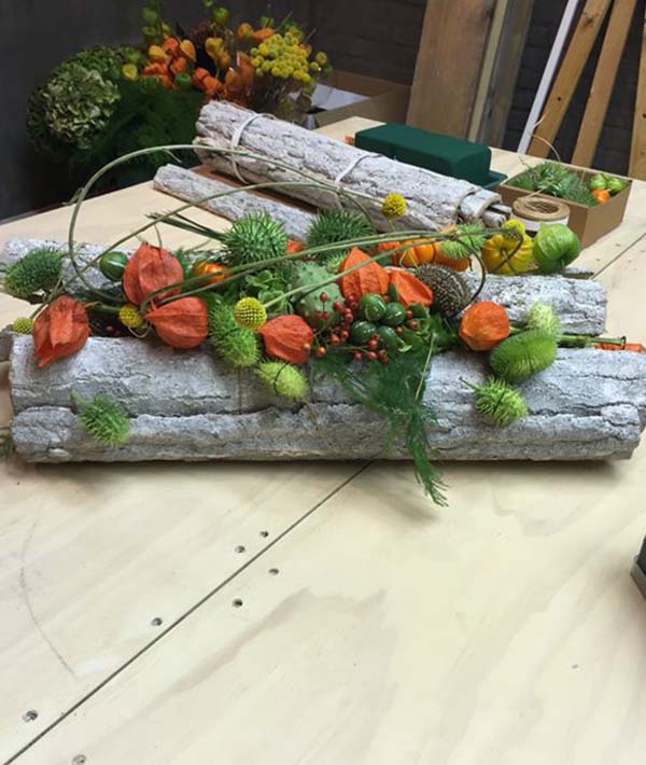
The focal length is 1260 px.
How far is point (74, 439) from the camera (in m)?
1.141
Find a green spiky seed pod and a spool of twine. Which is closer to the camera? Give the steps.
Green spiky seed pod: pixel (337, 233), depth ≈ 124.1 cm
Spool of twine: pixel (539, 212), depth ≈ 154.4 cm
Comparison: 124.1 < 154.4
Closer: green spiky seed pod
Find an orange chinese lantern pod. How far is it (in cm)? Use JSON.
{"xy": [59, 330], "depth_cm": 111.4}
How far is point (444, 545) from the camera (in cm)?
113.0
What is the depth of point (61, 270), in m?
1.194
